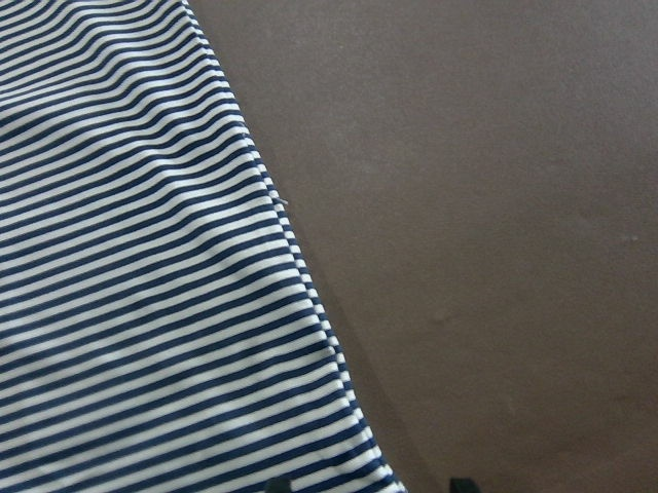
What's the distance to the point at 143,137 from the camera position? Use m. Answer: Around 0.203 meters.
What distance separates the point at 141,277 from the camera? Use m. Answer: About 0.186 meters from the camera.
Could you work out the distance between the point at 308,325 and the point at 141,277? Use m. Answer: Close to 0.070 meters.
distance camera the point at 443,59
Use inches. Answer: Its depth is about 7.9 inches.
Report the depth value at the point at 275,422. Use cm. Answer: I'd estimate 16.5 centimeters.
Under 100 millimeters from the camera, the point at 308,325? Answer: no
